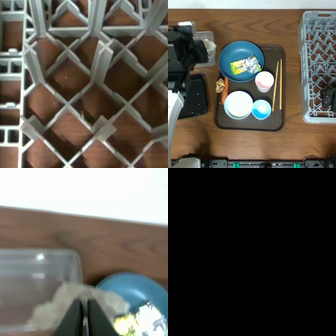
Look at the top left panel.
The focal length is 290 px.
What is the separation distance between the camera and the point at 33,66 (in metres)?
0.235

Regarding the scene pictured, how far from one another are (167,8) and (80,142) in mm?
140

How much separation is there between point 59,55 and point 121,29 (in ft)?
0.218

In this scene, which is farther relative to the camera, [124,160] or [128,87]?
[128,87]

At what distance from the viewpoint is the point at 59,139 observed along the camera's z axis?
0.920 feet

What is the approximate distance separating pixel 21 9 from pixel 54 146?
0.491 feet

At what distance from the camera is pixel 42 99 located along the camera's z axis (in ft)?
0.944

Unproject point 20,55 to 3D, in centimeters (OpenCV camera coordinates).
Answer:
(-6.3, -2.8, 28.6)

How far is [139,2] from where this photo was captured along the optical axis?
30.4 centimetres

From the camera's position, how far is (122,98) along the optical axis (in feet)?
0.907

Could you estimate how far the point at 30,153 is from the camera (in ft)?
0.903

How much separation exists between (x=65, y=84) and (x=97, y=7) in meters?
0.081

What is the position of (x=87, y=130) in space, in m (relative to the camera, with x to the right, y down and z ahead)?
(0.002, 0.045, 0.284)

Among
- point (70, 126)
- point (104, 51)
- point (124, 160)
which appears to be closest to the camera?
point (104, 51)

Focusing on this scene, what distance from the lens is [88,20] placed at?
0.954 feet

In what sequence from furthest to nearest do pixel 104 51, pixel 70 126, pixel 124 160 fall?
pixel 70 126 → pixel 124 160 → pixel 104 51

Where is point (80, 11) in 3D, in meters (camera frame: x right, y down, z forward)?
(-0.005, -0.075, 0.309)

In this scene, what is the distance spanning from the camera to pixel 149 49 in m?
0.306

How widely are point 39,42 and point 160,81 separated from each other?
12.4 cm

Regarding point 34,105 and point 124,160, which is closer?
point 124,160

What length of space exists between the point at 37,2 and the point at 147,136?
0.518ft

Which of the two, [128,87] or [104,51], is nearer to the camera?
[104,51]

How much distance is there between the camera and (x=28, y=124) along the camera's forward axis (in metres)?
0.246
